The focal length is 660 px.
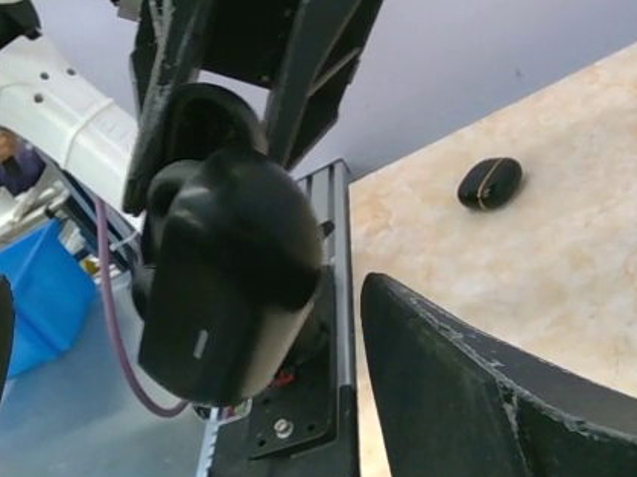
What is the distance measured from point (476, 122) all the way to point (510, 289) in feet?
0.851

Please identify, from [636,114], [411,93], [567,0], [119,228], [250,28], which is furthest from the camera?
[119,228]

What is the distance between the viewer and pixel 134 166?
14.1 centimetres

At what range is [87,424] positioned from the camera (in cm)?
63.0

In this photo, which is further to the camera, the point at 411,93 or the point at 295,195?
the point at 411,93

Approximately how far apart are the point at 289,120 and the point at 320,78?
2.5 cm

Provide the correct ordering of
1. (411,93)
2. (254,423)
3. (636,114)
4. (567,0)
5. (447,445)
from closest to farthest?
(447,445)
(254,423)
(636,114)
(567,0)
(411,93)

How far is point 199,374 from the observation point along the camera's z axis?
0.131 m

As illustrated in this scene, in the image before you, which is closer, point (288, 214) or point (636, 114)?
point (288, 214)

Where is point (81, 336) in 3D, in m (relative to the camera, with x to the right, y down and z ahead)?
(-0.295, 0.123, 0.791)

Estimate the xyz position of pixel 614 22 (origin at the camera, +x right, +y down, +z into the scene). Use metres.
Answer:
(0.290, -0.217, 0.697)

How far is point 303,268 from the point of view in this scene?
11.2 cm

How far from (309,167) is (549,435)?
0.742m

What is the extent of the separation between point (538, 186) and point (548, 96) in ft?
0.469

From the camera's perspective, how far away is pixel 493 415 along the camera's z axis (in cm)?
9.0

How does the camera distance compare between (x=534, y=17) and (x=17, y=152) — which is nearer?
(x=534, y=17)

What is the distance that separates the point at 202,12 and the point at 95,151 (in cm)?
32.7

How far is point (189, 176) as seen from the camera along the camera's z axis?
0.113 m

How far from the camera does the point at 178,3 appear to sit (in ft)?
0.476

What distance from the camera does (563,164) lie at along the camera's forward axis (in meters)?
0.573

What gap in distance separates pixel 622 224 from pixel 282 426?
10.75 inches

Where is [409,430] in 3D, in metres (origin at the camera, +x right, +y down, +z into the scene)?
(0.015, 0.034, 0.123)

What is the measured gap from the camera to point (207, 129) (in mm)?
133
